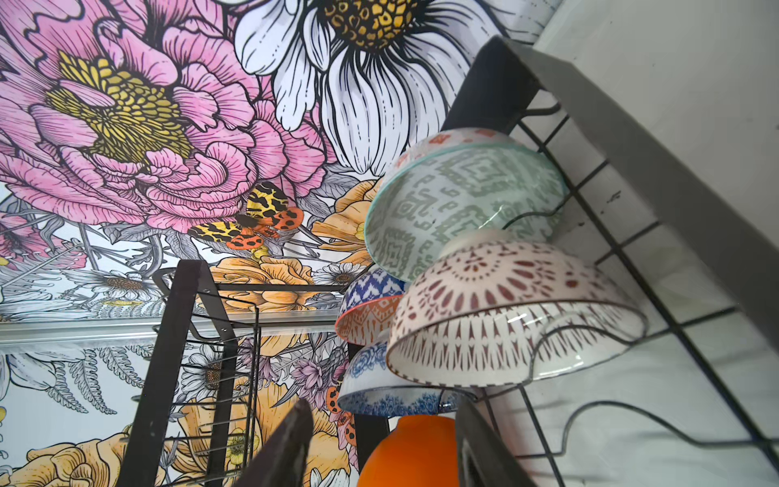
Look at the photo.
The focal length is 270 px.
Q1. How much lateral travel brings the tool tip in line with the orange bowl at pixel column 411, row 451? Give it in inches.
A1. 0.7in right.

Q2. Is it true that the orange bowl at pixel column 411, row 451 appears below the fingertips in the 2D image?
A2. Yes.

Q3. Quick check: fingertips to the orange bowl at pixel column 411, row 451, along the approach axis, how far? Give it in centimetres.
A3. ~4.8cm.

